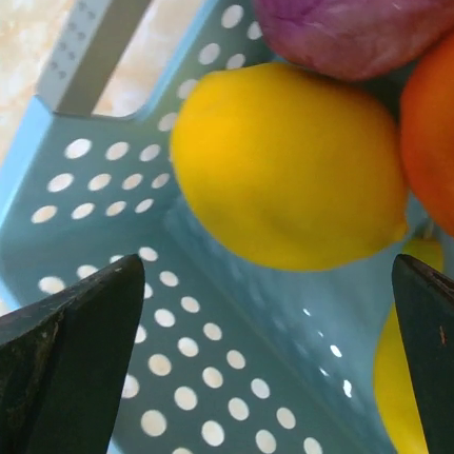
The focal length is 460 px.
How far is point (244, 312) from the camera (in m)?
0.202
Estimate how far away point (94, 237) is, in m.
0.178
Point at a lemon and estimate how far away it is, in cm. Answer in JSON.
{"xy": [288, 163], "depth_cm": 12.0}
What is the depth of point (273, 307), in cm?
19.8
